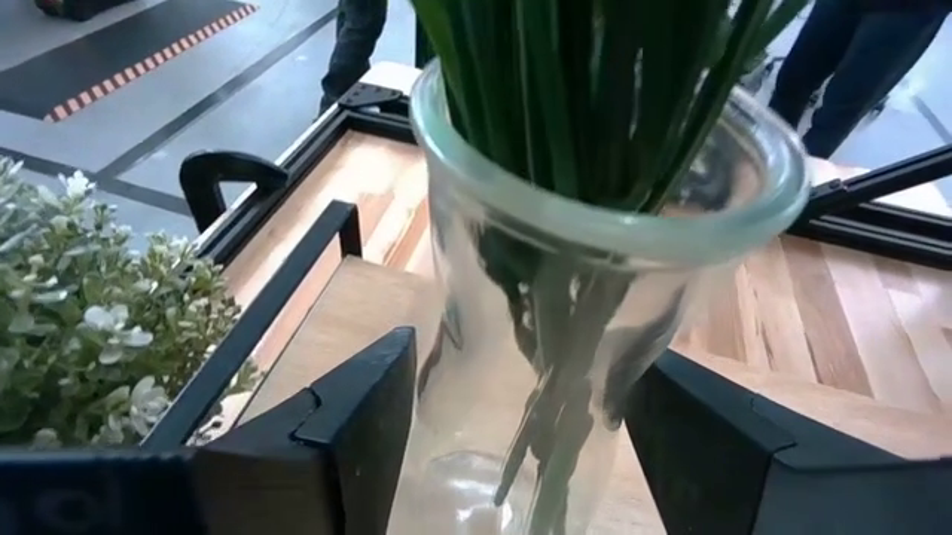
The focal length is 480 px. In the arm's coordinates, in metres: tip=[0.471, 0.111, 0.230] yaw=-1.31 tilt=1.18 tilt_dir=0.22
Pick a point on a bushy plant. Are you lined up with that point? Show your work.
Bushy plant: at (89, 342)
Going straight down, the gripper lands at: (523, 355)
Gap right in the image: about -0.129 m
Gap up in the image: about 0.027 m
Image right, in the arm's axes = (cos(yaw), sin(yaw)) = (cos(-1.31), sin(-1.31)) = (0.258, -0.966)
Image up, in the arm's axes = (-sin(yaw), cos(yaw)) = (0.966, 0.258)
Move = gap right * image right + gap up * image up = -0.129 * (0.258, -0.966) + 0.027 * (0.966, 0.258) = (-0.007, 0.132) m
Goal = tip + move = (0.471, 0.111) + (-0.007, 0.132) = (0.464, 0.243) m
Length of the move = sqrt((-0.007)^2 + 0.132^2) = 0.132 m
Lined up (within 0.02 m)? 0.132 >= 0.02, so no
